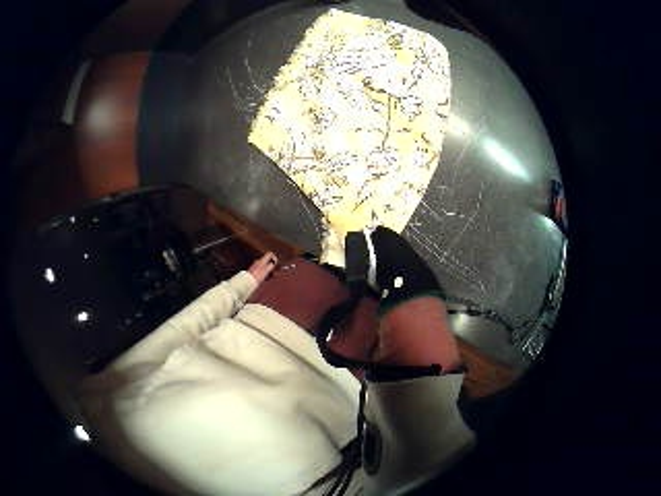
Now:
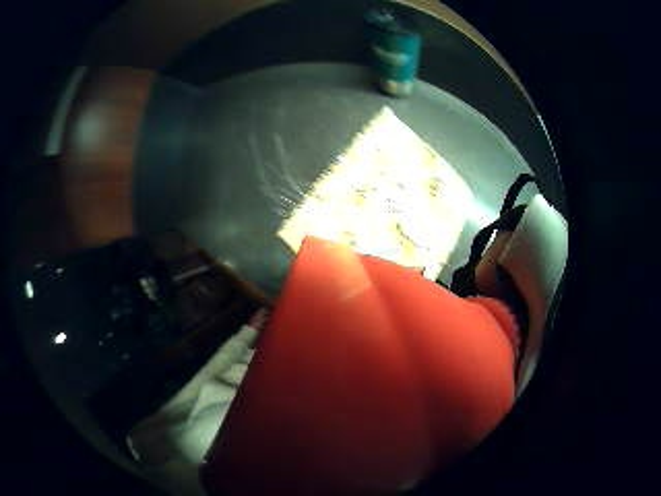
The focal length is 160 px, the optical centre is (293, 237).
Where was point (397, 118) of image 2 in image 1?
[343, 11]
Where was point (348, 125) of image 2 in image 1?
[300, 27]
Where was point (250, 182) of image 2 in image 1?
[227, 104]
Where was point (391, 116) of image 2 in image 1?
[337, 11]
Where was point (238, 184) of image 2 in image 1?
[218, 111]
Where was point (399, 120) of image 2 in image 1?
[345, 12]
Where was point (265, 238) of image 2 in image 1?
[239, 150]
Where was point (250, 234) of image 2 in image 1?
[228, 152]
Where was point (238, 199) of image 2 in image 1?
[219, 124]
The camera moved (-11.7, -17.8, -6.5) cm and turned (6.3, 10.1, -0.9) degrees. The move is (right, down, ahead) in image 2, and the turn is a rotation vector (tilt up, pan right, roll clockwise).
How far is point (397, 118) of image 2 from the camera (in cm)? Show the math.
Match in image 1: (343, 11)
Lens distortion: too large to triangulate
Depth by eye ≈ 21.8 cm
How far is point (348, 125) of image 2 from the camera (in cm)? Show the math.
Match in image 1: (300, 27)
Lens distortion: too large to triangulate
Depth by eye ≈ 26.3 cm
